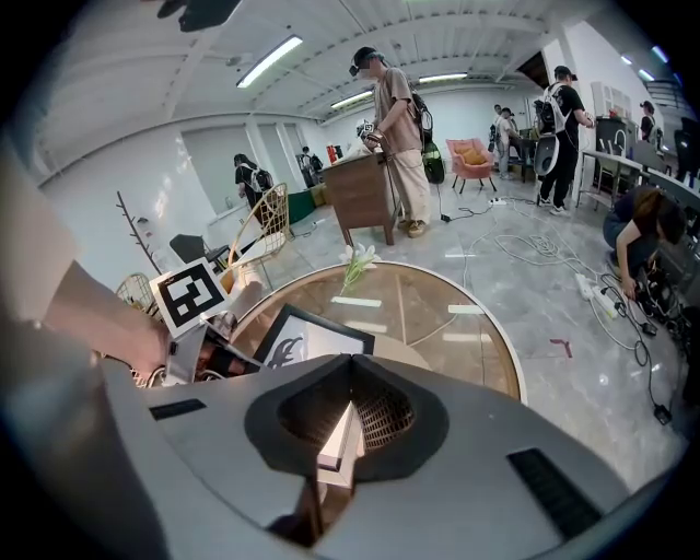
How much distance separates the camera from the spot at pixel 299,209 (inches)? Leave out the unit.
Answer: 136.2
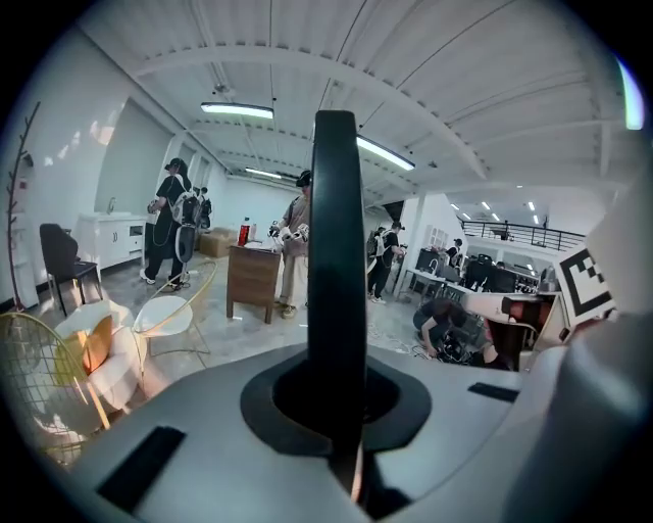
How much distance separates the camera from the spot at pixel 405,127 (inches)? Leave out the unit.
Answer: 67.7
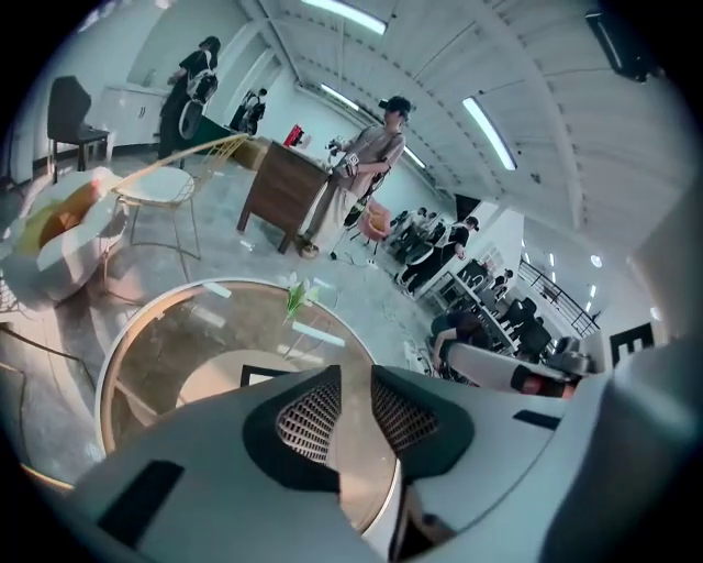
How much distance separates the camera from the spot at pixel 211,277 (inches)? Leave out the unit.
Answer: 31.0
